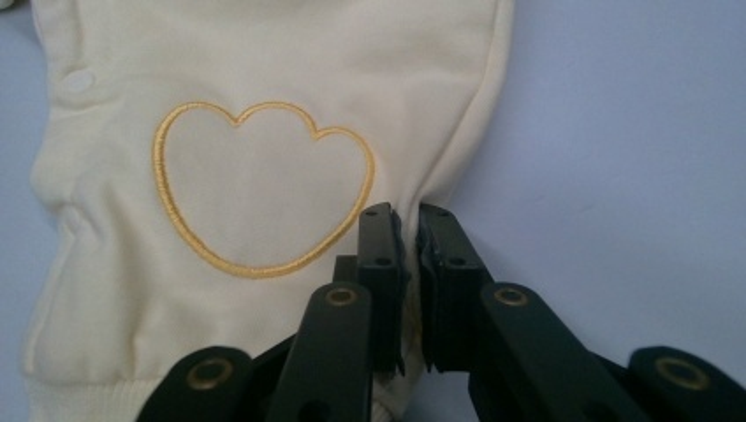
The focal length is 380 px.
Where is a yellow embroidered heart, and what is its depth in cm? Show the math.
Pixel: (231, 266)
Edges: (157, 189), (368, 189)
Apparent span = 368 − 157 = 211 px
Physical span ≈ 5.5 cm
Depth = focal length × physical span / apparent span = 380 × 5.5 / 211 = 9.9 cm
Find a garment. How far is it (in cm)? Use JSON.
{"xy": [255, 116], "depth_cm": 10.9}
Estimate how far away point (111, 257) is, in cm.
9.3
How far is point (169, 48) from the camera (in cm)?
12.0
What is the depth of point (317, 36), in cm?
12.0
